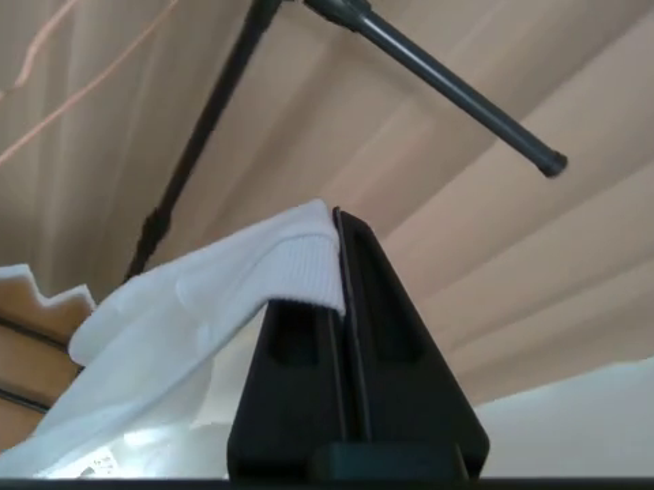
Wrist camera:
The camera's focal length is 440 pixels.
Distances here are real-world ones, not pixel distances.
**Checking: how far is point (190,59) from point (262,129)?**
Looks like 15.0 cm.

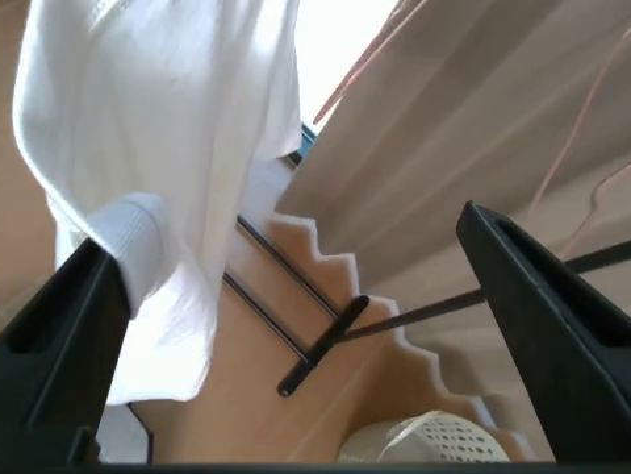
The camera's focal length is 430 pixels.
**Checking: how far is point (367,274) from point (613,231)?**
Looks like 68.6 cm.

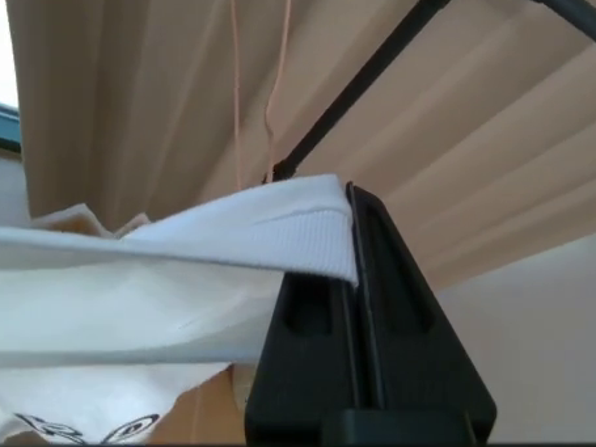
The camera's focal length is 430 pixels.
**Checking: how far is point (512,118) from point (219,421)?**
Looks like 108.0 cm.

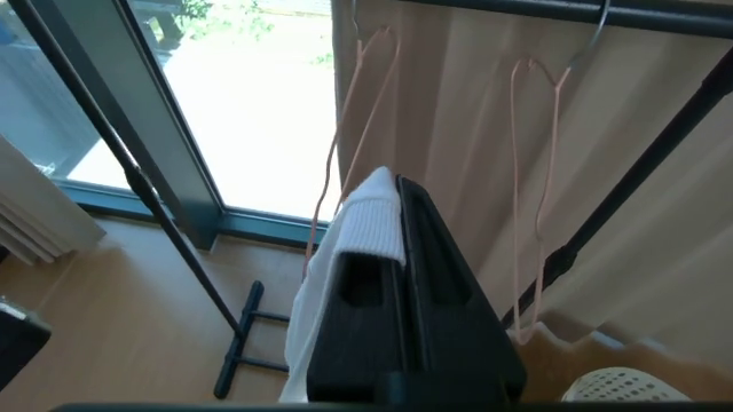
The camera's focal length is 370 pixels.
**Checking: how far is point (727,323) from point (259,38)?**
Looks like 149.2 cm.

